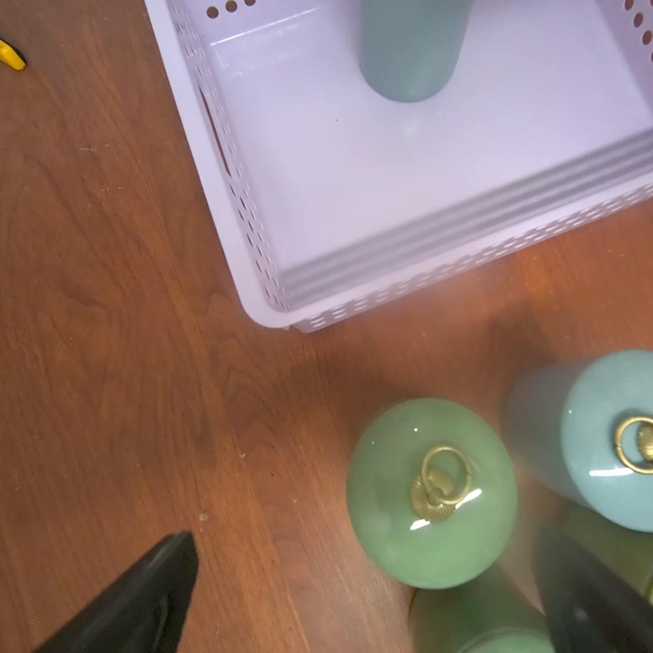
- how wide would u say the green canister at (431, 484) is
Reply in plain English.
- The estimated width of the green canister at (431, 484) is 7.8 centimetres.
